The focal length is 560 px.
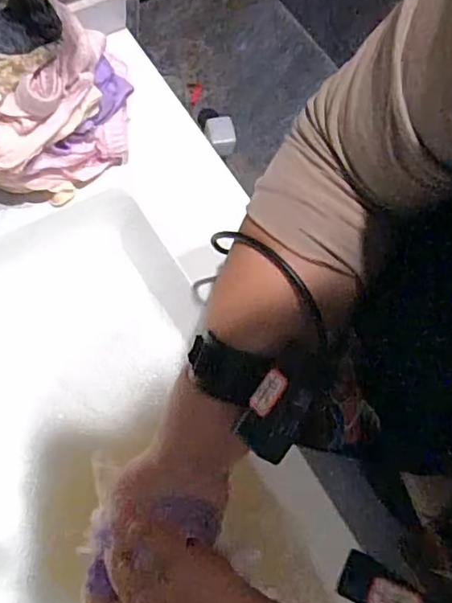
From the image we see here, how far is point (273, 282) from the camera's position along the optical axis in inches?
14.32

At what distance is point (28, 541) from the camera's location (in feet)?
1.53

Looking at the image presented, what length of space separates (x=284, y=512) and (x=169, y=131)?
0.43m

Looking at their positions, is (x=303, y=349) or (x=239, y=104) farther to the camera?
(x=239, y=104)

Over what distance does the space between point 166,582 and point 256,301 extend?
0.627ft

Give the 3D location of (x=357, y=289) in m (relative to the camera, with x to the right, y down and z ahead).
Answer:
(0.078, -0.007, 0.356)

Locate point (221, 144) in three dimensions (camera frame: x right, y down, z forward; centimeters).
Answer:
(-1.4, -37.1, 132.8)

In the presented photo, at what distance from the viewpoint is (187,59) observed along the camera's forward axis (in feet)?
5.09

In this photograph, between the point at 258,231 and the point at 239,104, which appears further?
the point at 239,104

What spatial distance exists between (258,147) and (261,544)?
1.12 metres

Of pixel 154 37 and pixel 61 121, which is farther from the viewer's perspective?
pixel 154 37

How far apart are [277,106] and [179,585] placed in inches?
56.53

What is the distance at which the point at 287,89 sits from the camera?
1.63 meters

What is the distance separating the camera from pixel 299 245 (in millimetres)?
352

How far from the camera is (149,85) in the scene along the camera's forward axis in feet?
2.10

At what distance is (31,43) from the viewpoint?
0.45 metres

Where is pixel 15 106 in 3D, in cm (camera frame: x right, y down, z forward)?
(-17.5, -16.3, 44.7)

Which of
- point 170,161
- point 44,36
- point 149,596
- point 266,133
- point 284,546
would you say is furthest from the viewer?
point 266,133

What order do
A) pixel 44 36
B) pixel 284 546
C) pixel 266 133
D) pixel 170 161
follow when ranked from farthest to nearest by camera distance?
1. pixel 266 133
2. pixel 170 161
3. pixel 284 546
4. pixel 44 36

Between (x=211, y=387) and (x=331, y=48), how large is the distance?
5.124 ft

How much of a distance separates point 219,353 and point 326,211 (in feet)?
0.37

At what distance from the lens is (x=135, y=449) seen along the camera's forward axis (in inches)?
19.78

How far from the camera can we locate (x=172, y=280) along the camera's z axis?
547mm
